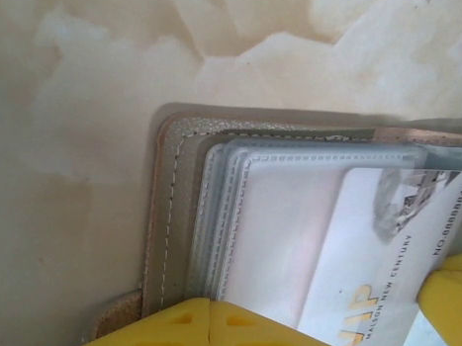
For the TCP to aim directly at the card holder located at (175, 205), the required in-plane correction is 0.3 inches to the left and 1.2 inches up.
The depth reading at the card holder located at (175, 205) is 3.3 inches.
